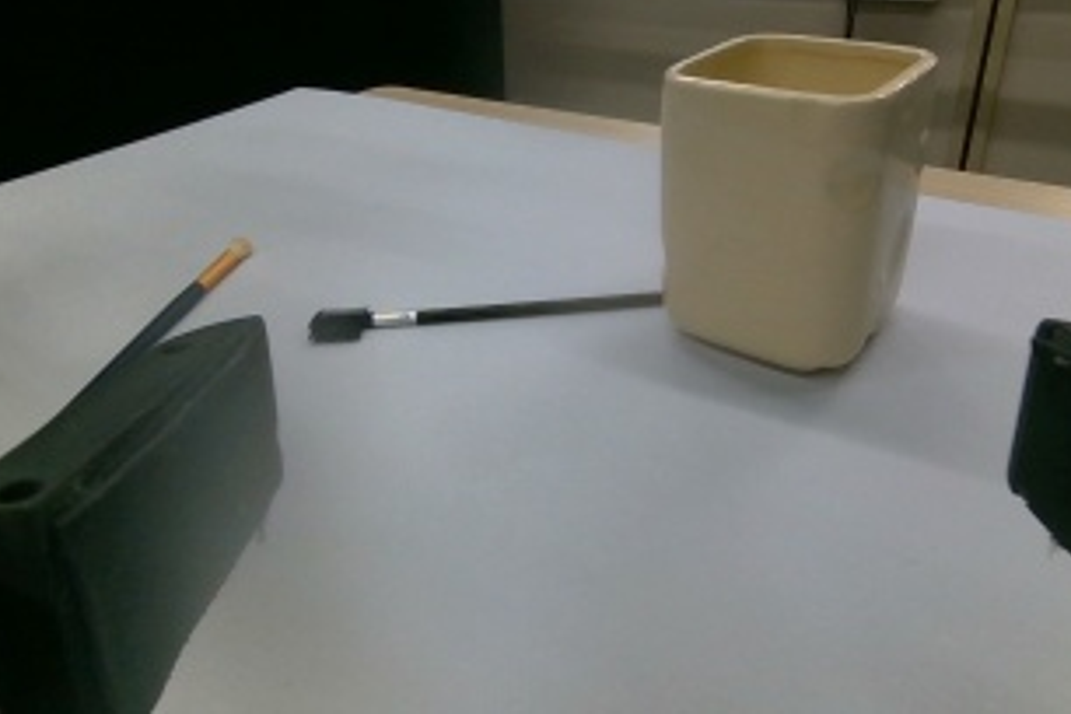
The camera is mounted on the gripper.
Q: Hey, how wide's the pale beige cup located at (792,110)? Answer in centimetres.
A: 9.3 cm
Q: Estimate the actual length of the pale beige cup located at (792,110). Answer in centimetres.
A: 13.5 cm
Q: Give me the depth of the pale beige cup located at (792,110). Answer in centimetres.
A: 24.3 cm
